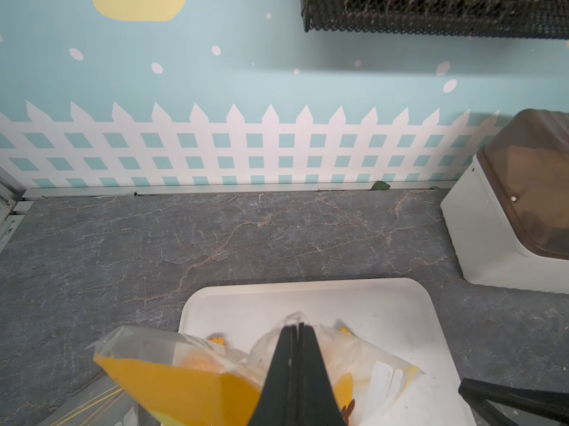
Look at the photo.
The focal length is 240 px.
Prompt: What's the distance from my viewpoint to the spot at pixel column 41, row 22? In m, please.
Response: approx. 0.296 m

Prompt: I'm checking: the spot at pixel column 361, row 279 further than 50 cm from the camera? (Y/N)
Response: N

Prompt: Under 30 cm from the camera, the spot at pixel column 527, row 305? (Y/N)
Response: N

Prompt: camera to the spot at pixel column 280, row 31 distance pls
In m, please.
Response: approx. 0.315 m

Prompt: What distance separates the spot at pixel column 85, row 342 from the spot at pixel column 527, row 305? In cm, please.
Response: approx. 68.2 cm

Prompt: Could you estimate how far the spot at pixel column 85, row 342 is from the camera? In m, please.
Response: approx. 0.342 m

